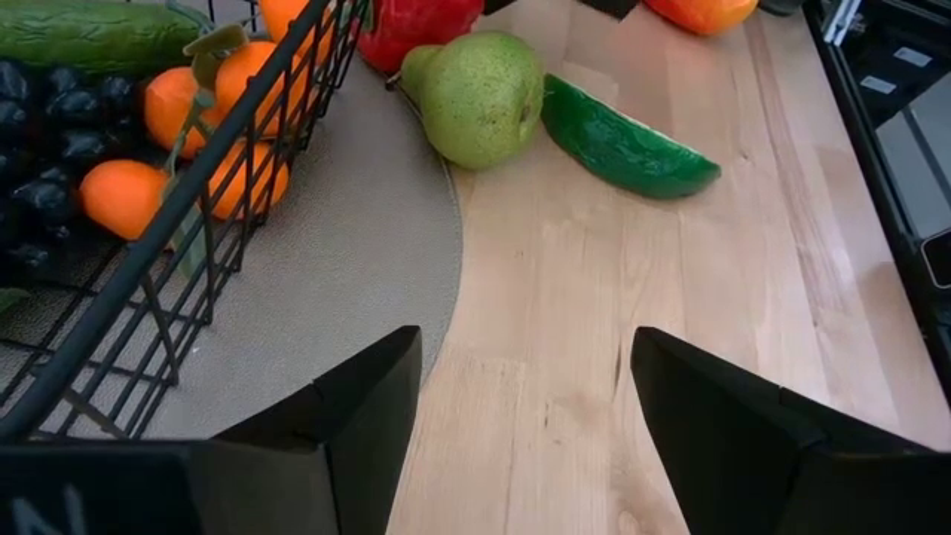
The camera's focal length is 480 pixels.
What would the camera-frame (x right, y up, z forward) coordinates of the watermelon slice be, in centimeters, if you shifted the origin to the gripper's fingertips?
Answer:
8.5, 10.5, 20.5
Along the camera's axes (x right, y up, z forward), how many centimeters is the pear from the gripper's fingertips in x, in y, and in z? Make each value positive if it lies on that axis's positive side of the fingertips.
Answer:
-1.2, 11.4, 14.8
